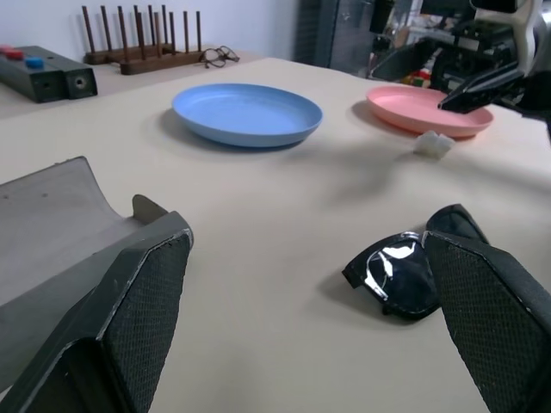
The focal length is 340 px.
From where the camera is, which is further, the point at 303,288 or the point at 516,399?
the point at 303,288

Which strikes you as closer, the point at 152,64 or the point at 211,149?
the point at 211,149

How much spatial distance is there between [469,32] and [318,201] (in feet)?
0.59

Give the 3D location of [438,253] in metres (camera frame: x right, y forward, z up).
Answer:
(0.046, 0.095, -0.013)

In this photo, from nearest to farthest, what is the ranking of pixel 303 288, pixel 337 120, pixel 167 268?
pixel 167 268, pixel 303 288, pixel 337 120

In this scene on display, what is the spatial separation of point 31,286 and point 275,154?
0.25 metres

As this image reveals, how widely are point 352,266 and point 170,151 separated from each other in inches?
9.42

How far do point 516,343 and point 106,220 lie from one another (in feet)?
0.83

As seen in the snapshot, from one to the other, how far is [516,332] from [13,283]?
24.2 centimetres

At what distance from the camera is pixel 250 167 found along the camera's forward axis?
344mm

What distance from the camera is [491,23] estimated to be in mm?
259

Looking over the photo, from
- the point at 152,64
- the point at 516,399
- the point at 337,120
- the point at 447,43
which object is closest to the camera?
the point at 516,399

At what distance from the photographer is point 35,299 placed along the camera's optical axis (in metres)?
0.16

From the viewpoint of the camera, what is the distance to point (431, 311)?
0.20 metres

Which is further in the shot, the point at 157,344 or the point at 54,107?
the point at 54,107

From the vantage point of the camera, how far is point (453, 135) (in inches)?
17.71

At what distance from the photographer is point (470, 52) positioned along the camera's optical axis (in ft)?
0.88

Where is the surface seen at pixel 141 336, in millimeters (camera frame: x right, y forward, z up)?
(-27, 68, -26)

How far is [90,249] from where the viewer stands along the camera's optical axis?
22.5cm

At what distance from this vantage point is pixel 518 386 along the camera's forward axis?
0.206 feet

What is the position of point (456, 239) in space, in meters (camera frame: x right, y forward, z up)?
(0.048, 0.090, -0.009)

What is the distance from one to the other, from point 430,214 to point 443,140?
5.89 inches

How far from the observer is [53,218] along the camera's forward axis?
0.24m
